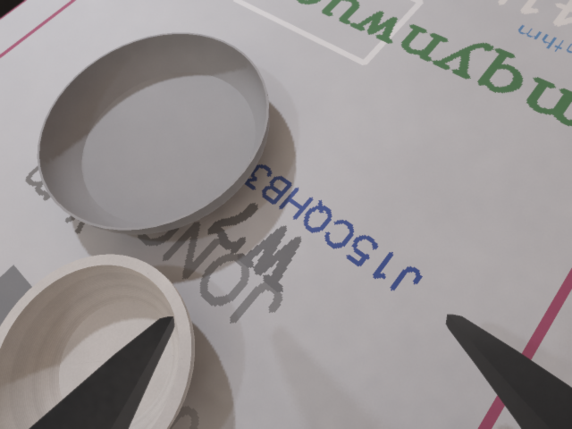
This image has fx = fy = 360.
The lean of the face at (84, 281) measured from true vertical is 23°.
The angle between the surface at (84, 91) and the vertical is 18°.
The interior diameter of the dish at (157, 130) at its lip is 12 cm.
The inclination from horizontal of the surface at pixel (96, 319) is 0°.
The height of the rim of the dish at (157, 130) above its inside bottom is 2 cm.
